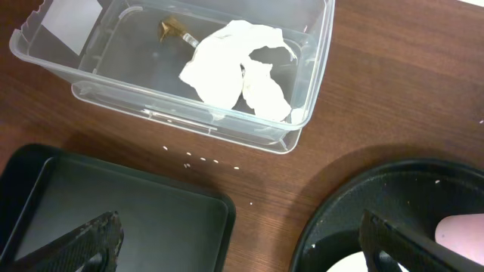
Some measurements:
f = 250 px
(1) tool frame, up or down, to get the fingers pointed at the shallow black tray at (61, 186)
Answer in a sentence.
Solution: In the tool frame, pointing straight at the shallow black tray at (61, 186) requires the gripper to move down.
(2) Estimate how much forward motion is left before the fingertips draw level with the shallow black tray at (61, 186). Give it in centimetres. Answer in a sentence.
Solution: For the fingertips to be even with the shallow black tray at (61, 186), the arm must advance 18.5cm.
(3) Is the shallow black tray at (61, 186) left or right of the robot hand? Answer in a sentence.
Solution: Compared with the jaws, the shallow black tray at (61, 186) is off to the left.
